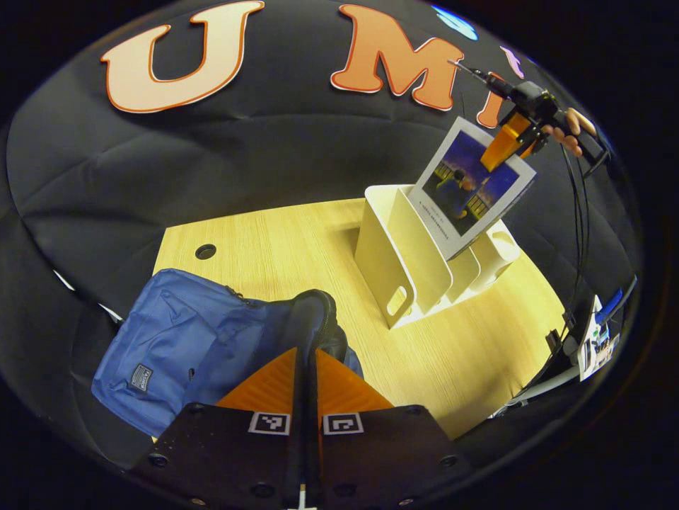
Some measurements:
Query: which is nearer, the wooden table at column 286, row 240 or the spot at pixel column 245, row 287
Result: The nearer one is the spot at pixel column 245, row 287.
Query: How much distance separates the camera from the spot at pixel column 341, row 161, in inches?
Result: I'd estimate 22.1 in.
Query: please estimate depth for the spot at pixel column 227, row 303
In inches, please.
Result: Somewhere near 12.7 in.
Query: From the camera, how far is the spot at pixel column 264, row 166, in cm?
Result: 49.7 cm or so.
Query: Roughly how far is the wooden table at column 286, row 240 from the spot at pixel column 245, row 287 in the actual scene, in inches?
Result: Estimated: 7.3 in.
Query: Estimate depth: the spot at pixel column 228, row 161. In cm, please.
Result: I'd estimate 44.6 cm.
